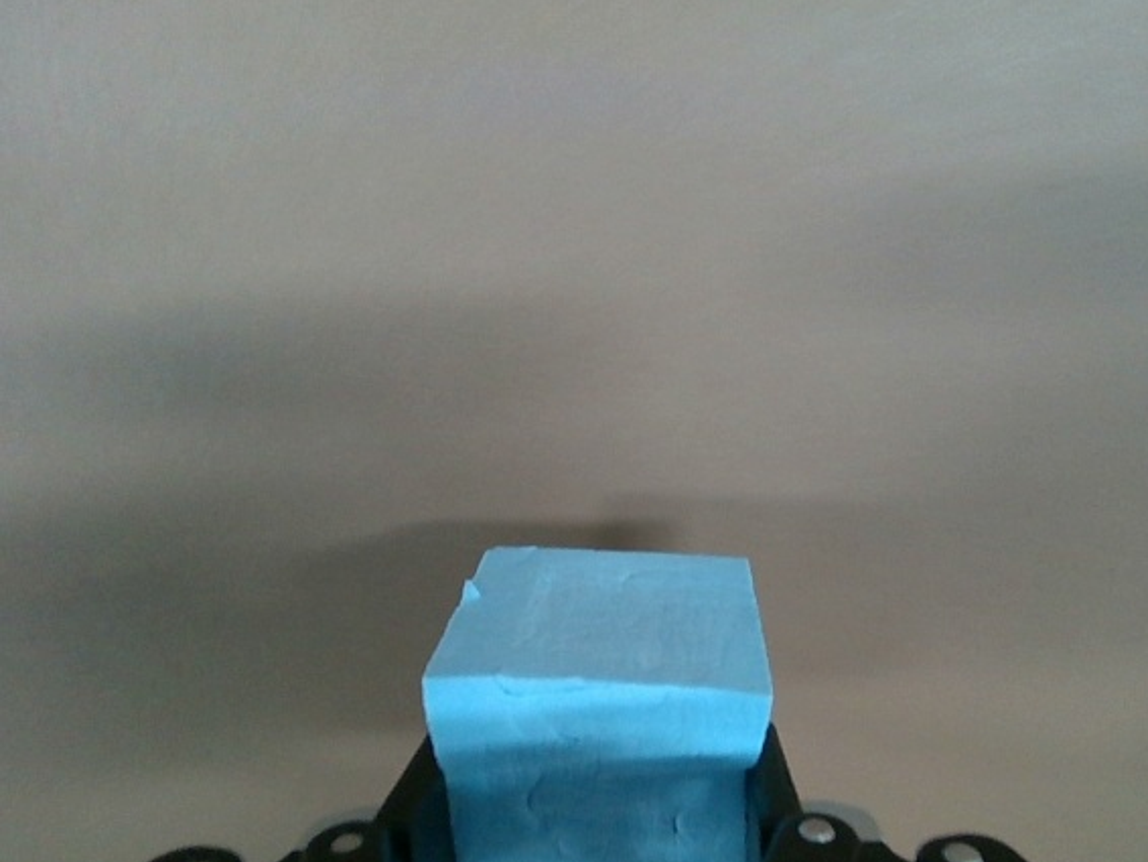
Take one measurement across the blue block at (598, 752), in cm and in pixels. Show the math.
Actual size: about 5.6 cm
Edge pixels: (437, 752), (759, 752)
Size in the image = 759 - 437 = 322 px
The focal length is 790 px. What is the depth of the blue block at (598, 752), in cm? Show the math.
Depth = focal length * actual size / size in the image = 790 * 5.6 / 322 = 13.7 cm
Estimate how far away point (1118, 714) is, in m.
0.265
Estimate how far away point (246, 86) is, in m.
0.191
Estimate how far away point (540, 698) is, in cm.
13.1
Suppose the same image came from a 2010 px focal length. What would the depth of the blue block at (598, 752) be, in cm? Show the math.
Depth = focal length * actual size / size in the image = 2010 * 5.6 / 322 = 35.0 cm
